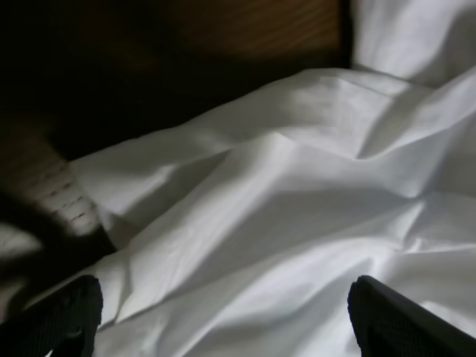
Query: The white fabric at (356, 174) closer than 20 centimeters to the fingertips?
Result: yes
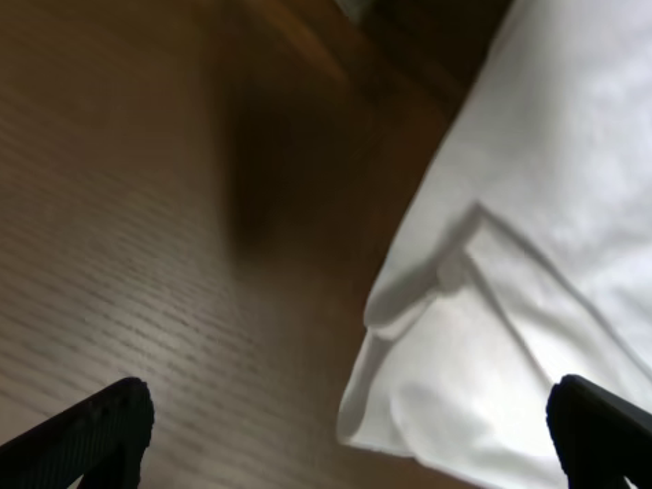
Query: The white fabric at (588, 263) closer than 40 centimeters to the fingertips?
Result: yes
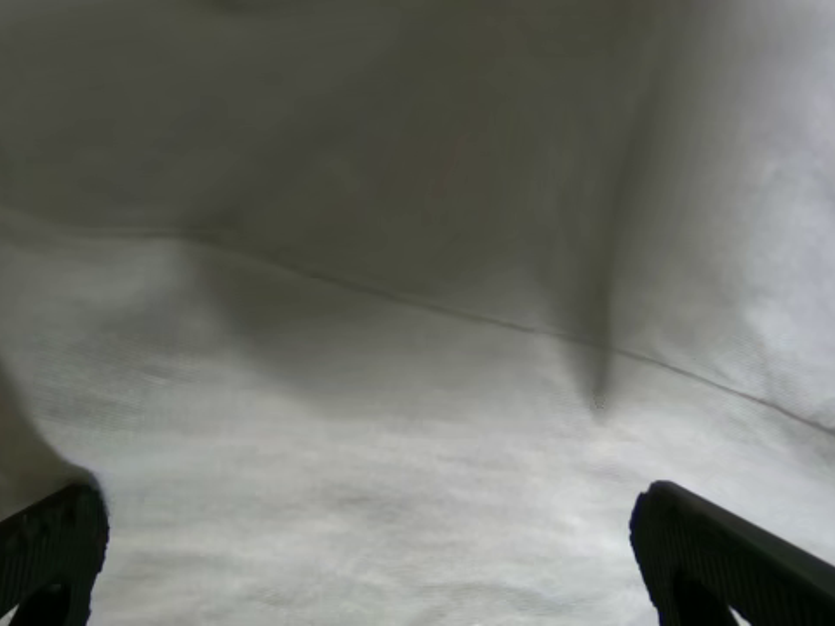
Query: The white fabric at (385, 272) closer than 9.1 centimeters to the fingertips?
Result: yes
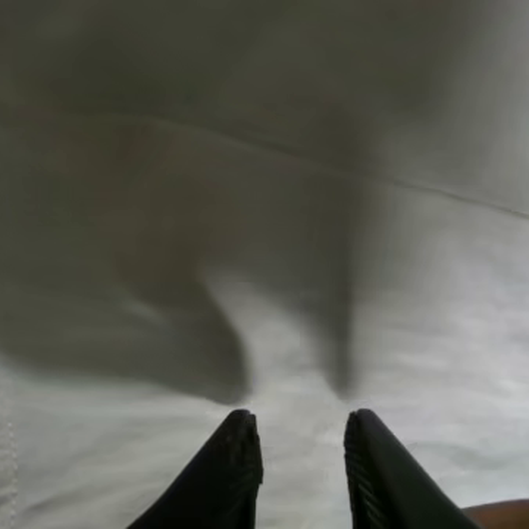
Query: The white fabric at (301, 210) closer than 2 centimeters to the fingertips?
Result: no
